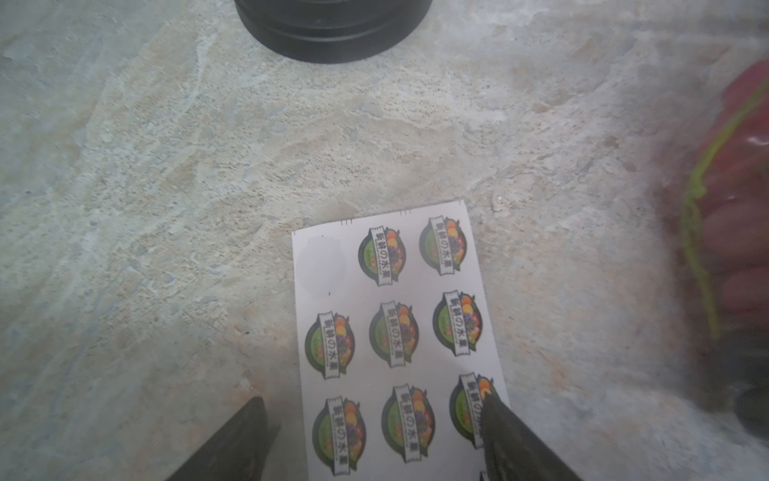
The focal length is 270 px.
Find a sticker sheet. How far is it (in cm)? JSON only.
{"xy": [399, 359], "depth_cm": 9.8}
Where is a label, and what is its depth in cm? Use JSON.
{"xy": [436, 221], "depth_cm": 11.3}
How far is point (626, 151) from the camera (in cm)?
11.9
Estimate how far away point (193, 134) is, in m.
0.13
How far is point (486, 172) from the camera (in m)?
0.12
